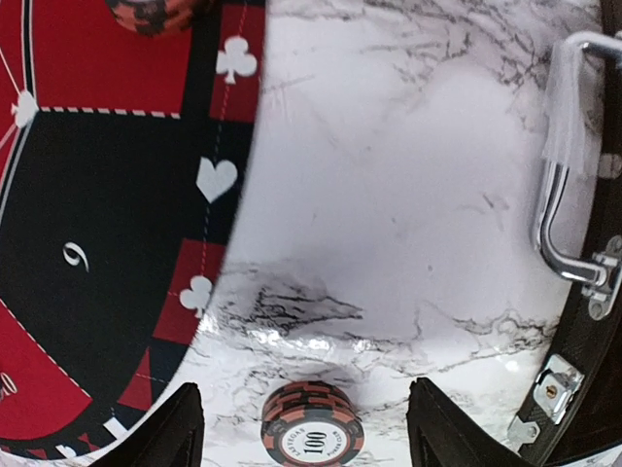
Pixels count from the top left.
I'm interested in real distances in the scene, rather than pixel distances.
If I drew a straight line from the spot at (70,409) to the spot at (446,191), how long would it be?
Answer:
204 millimetres
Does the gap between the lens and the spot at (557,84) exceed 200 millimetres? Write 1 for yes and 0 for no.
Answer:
0
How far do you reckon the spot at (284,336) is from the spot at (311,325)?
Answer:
11 millimetres
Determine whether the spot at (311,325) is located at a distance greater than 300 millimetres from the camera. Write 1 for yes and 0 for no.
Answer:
0
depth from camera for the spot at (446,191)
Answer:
114 millimetres
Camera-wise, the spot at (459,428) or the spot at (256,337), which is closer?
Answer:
the spot at (459,428)
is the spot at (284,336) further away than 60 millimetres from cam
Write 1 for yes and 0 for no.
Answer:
1
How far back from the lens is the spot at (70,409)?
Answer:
128 millimetres
